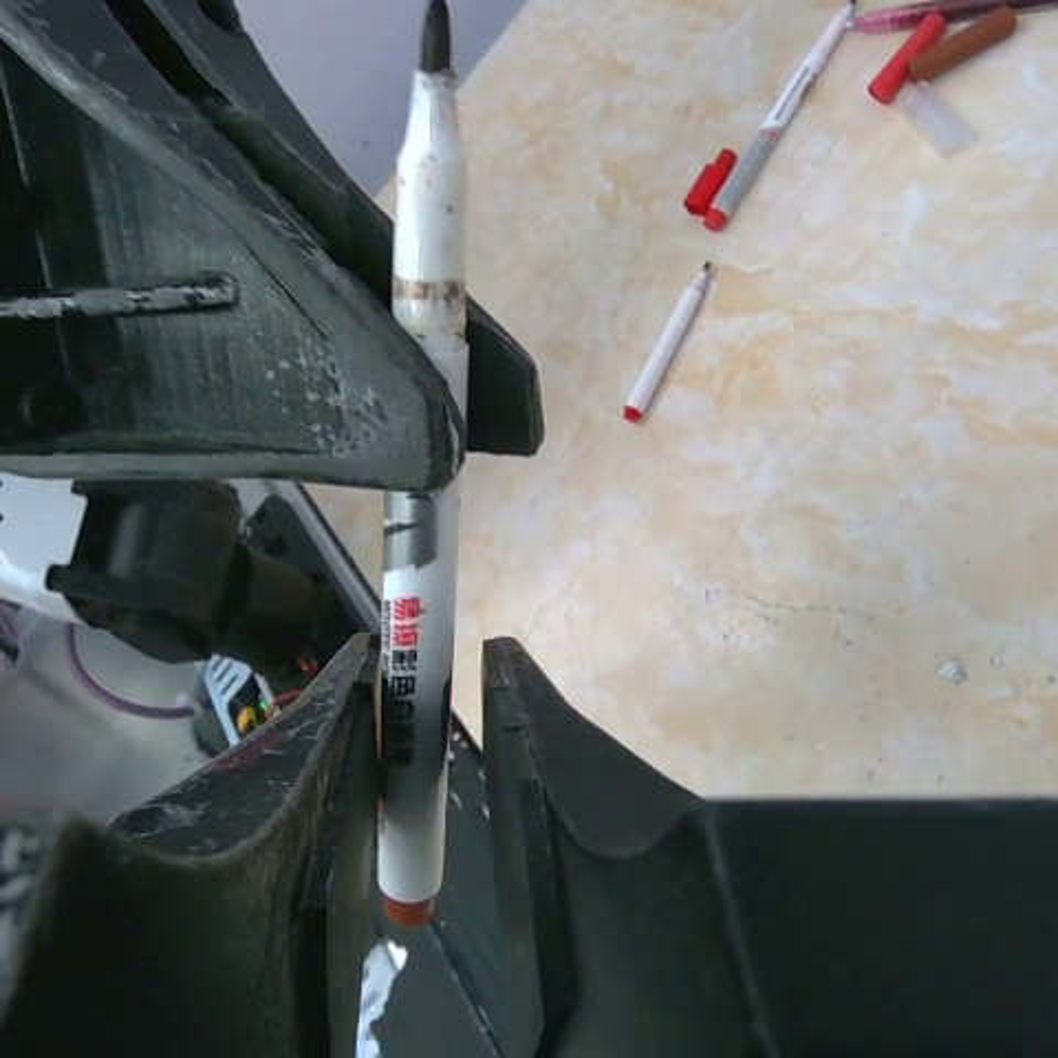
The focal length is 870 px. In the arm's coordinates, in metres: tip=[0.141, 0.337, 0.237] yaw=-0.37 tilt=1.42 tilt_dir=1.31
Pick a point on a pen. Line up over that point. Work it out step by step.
Pen: at (430, 170)
Where the gripper would land: (819, 840)
Offset right in the picture ≈ 0.047 m, ignoring height (the point only appears left of the landing spot because of the viewpoint)
Offset up in the picture ≈ 0.025 m
Picture right, in the arm's axes = (cos(yaw), sin(yaw)) = (cos(-0.37), sin(-0.37)) = (0.932, -0.362)
Picture up, in the arm's axes = (-sin(yaw), cos(yaw)) = (0.362, 0.932)
Move = offset right * picture right + offset up * picture up = 0.047 * (0.932, -0.362) + 0.025 * (0.362, 0.932) = (0.053, 0.006) m
Target = tip + move = (0.141, 0.337) + (0.053, 0.006) = (0.194, 0.343) m
Distance to move = sqrt(0.053^2 + 0.006^2) = 0.053 m
Lined up before moving (within 0.02 m)? 0.053 >= 0.02, so no
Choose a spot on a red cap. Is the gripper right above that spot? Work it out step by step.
Red cap: at (926, 34)
Where the gripper would land: (819, 840)
Offset right in the picture ≈ 0.124 m
Offset up in the picture ≈ 0.331 m
Picture right, in the arm's axes = (cos(yaw), sin(yaw)) = (cos(-0.37), sin(-0.37)) = (0.932, -0.362)
Picture up, in the arm's axes = (-sin(yaw), cos(yaw)) = (0.362, 0.932)
Move = offset right * picture right + offset up * picture up = 0.124 * (0.932, -0.362) + 0.331 * (0.362, 0.932) = (0.235, 0.264) m
Target = tip + move = (0.141, 0.337) + (0.235, 0.264) = (0.376, 0.601) m
Distance to move = sqrt(0.235^2 + 0.264^2) = 0.353 m
Lined up (within 0.02 m)? 0.353 >= 0.02, so no
